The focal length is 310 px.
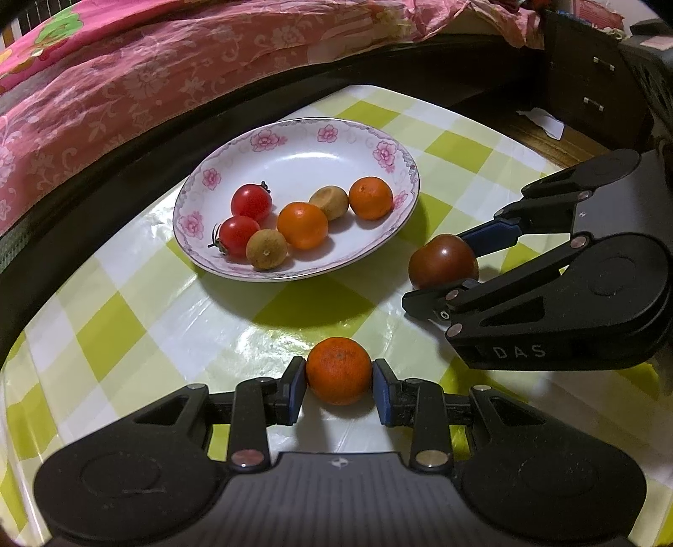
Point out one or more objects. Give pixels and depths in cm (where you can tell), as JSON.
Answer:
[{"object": "small orange", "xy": [338, 370], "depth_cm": 13.9}, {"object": "dark brown-red tomato", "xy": [442, 261], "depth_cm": 16.4}, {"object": "dark drawer cabinet", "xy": [589, 84]}, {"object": "white floral plate", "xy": [294, 142], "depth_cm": 26.5}, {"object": "green-and-white checked tablecloth", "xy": [125, 319], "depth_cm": 19.3}]

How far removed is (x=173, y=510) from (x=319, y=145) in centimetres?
28.3

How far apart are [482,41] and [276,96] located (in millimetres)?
619

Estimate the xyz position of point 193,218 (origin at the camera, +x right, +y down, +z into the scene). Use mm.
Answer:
(-110, -55, 215)

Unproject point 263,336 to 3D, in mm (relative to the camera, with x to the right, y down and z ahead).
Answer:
(-46, 27, 184)

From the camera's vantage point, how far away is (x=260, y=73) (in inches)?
10.47

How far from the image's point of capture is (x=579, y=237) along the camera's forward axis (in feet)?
0.30

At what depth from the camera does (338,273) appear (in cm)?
20.6

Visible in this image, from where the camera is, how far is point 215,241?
0.19 metres

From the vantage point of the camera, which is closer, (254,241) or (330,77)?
(254,241)

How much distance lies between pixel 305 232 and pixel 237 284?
60 millimetres

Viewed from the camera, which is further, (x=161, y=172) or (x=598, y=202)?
(x=161, y=172)

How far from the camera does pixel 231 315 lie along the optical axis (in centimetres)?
19.3

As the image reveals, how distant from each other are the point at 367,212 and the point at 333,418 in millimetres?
131

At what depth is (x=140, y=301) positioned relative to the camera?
0.20 metres

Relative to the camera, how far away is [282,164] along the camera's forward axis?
0.26 metres

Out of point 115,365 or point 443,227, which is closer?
point 115,365

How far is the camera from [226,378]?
170 millimetres
